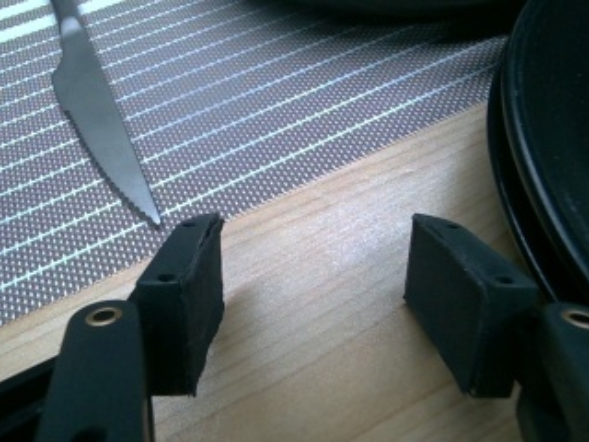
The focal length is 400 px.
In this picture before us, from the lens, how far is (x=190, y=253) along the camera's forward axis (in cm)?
7.6

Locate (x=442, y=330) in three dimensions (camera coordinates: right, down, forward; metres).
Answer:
(0.029, 0.022, 0.080)

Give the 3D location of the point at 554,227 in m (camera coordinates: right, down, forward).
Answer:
(0.050, 0.001, 0.078)

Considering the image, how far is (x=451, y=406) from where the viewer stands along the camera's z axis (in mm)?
94

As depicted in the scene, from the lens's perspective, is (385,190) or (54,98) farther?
(54,98)

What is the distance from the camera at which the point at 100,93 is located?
15.9 cm

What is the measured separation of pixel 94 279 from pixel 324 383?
7.3cm

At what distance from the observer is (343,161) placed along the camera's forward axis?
135 mm

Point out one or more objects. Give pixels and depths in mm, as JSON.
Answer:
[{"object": "striped placemat", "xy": [254, 102], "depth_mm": 154}]

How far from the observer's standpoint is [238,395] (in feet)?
0.318

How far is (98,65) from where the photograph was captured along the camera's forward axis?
0.169m

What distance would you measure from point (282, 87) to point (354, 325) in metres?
0.097

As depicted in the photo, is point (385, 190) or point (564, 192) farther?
point (385, 190)

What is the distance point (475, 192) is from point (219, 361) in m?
0.091

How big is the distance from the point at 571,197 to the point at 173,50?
0.520ft

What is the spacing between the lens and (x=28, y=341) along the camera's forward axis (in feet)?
0.349

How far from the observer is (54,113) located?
15.6cm

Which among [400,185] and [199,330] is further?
[400,185]
